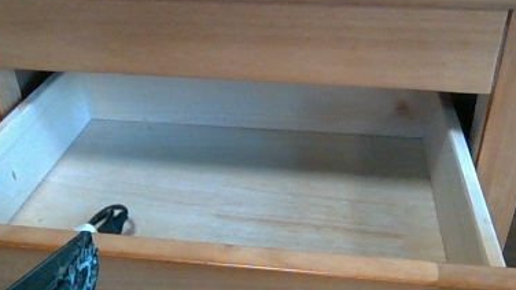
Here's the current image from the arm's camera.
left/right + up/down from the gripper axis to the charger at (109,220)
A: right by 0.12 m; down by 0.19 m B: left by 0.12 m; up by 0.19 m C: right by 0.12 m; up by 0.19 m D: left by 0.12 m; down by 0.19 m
D
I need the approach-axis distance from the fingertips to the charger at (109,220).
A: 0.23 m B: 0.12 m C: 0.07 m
A
